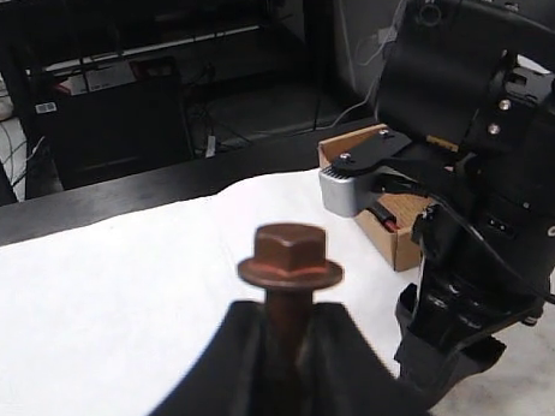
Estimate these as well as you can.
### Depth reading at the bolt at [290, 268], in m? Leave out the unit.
0.104

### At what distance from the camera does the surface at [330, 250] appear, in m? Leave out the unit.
0.495

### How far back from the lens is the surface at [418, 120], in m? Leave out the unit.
0.271

